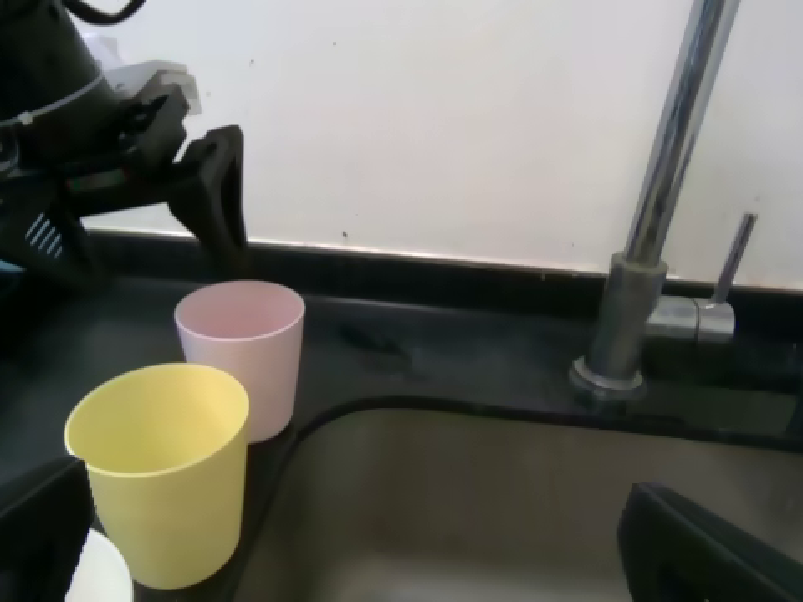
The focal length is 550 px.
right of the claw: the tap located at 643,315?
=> Yes.
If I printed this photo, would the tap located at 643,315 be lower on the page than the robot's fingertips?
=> No.
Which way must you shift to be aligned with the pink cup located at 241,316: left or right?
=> Left.
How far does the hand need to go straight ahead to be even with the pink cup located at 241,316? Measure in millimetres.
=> 240mm.
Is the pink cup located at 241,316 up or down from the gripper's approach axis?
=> Down.
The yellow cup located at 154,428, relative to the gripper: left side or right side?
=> Left.
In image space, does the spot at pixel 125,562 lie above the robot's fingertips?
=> No.
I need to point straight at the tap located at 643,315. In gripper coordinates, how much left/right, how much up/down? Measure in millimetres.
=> 192mm right / 107mm down.
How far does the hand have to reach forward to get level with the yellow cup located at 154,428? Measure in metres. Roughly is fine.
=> 0.14m.
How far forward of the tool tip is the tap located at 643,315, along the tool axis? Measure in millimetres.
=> 261mm.
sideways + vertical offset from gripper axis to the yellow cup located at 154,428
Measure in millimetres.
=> 103mm left / 106mm down.
